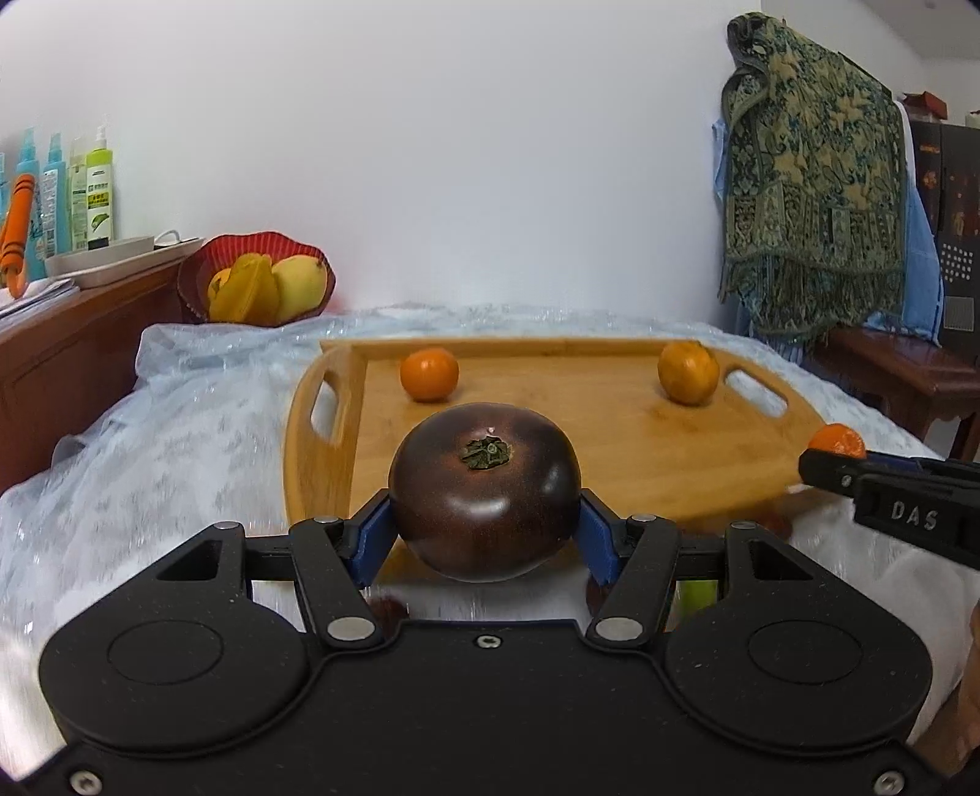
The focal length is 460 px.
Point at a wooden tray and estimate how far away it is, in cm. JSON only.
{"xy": [719, 460], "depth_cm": 27.2}
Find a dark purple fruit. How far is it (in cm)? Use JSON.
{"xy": [484, 482], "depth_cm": 12.4}
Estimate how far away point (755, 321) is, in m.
0.652
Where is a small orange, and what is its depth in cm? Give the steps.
Position in the image: (430, 371)
Edges: (400, 378), (459, 371)
Size in the image = sqrt((459 - 400)^2 + (378 - 371)^2) = 59 px
True size ≈ 4.2 cm
Depth = focal length * true size / size in the image = 460 * 4.2 / 59 = 32.7 cm
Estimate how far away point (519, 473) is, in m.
0.126
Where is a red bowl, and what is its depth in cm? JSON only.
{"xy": [222, 250], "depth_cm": 56.4}
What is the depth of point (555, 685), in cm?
4.9
